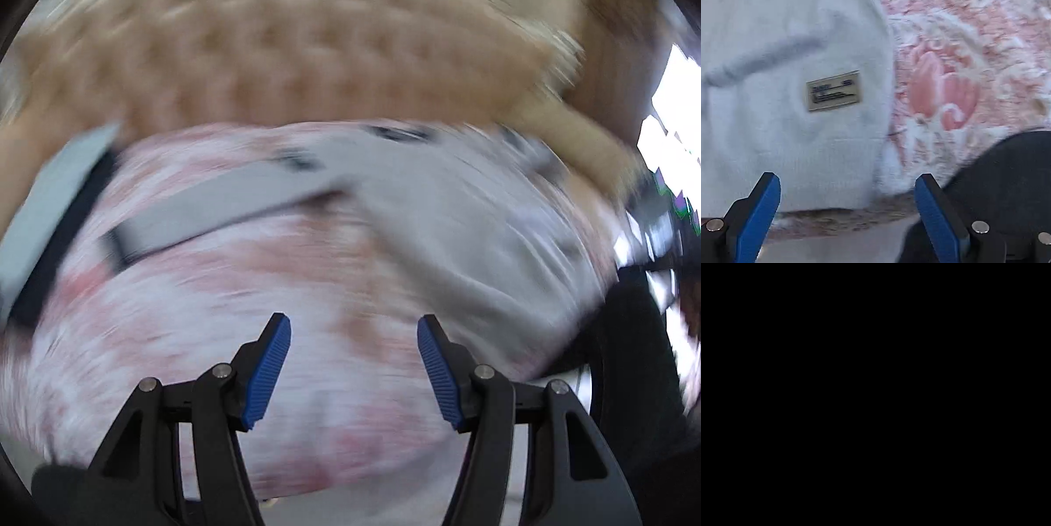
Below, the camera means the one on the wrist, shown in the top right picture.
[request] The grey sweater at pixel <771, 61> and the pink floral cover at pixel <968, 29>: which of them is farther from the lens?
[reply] The grey sweater.
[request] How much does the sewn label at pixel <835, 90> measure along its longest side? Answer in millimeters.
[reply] 43 mm.
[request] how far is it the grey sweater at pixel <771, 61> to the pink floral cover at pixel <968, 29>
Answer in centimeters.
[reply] 17.5 cm.
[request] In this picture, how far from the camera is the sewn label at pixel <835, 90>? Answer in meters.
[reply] 0.186 m.
